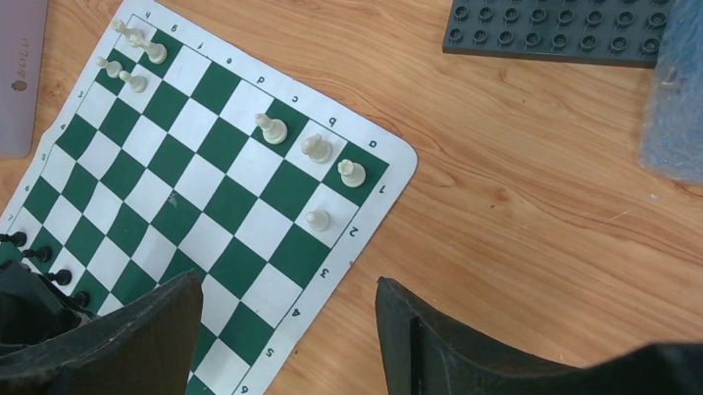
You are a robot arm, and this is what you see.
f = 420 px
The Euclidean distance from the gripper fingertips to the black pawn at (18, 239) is 38.6 centimetres.
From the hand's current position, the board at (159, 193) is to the left.
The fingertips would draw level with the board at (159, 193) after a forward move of 18.1 centimetres.
